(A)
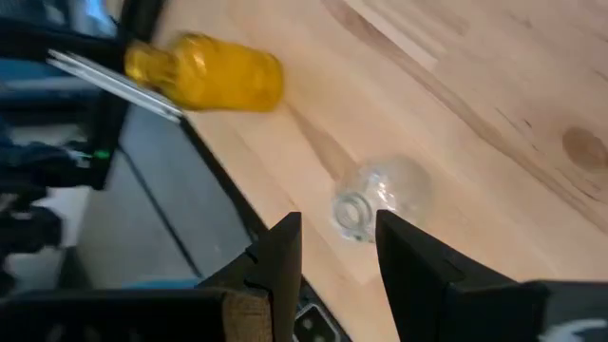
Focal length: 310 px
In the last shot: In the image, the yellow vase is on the left.
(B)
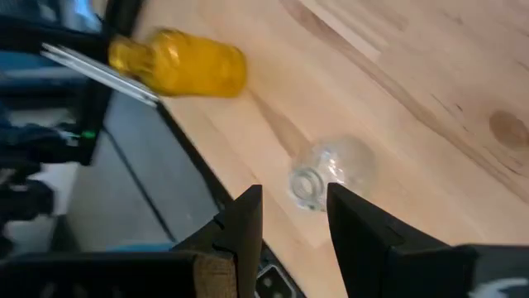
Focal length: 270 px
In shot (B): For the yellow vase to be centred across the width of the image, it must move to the right.
